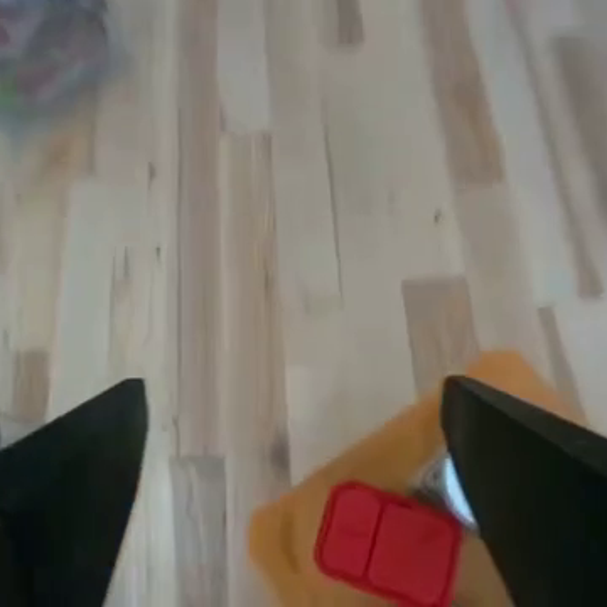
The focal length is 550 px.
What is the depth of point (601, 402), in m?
0.344
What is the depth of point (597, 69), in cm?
42.9
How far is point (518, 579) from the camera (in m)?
0.083
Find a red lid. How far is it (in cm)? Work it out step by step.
Pixel: (385, 540)
Edges: (321, 527), (457, 565)
Apparent span = sqrt((457 - 321)^2 + (565 - 527)^2) = 141 px
Actual span ≈ 6.6 cm
Depth = focal length * actual span / apparent span = 550 * 6.6 / 141 = 25.7 cm
